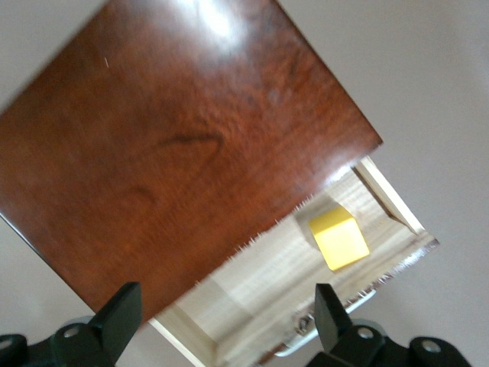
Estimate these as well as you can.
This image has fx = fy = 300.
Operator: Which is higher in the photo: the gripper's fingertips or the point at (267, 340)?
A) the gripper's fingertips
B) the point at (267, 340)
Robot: A) the gripper's fingertips
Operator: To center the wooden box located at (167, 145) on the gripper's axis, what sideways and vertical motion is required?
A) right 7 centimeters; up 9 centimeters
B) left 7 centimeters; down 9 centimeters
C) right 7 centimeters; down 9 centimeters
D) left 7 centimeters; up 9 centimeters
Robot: D) left 7 centimeters; up 9 centimeters
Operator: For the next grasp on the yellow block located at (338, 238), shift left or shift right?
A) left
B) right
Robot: B) right
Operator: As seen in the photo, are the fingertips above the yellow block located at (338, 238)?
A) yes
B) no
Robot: B) no
